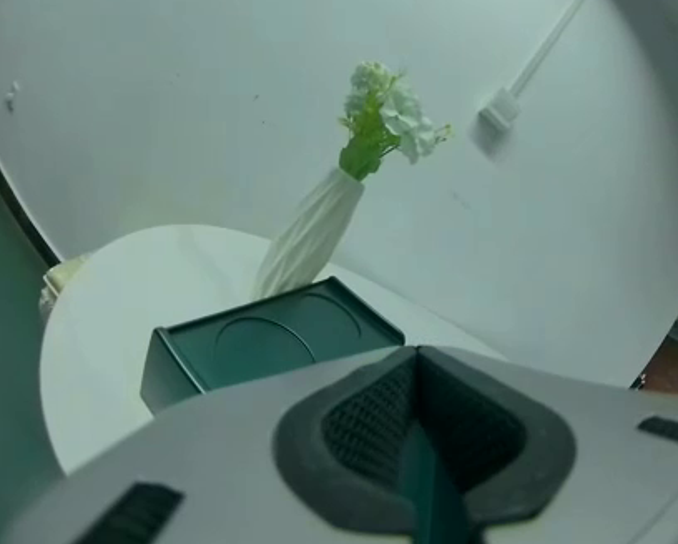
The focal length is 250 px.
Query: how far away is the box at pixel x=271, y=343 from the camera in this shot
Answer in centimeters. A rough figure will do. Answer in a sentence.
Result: Measured from the camera, the box at pixel x=271, y=343 is 22 cm away.
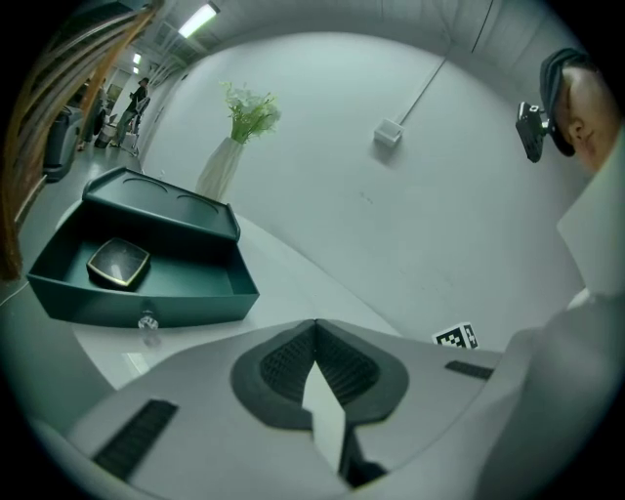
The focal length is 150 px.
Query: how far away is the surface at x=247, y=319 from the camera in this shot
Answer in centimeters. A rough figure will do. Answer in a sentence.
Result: Measured from the camera, the surface at x=247, y=319 is 19 cm away.
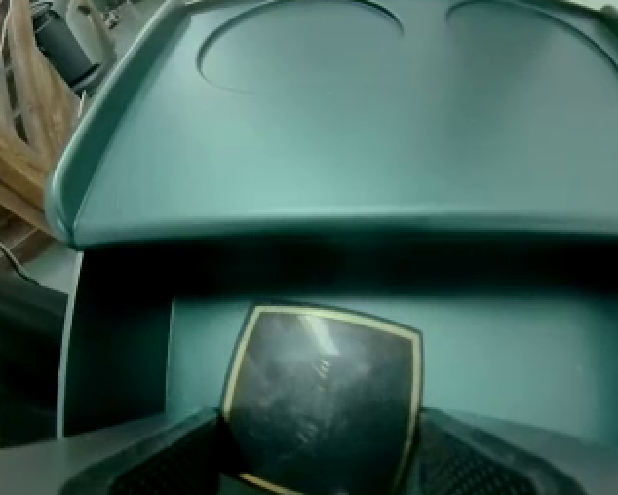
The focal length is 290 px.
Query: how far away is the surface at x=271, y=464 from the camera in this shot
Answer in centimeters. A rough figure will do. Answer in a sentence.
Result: Measured from the camera, the surface at x=271, y=464 is 8 cm away.
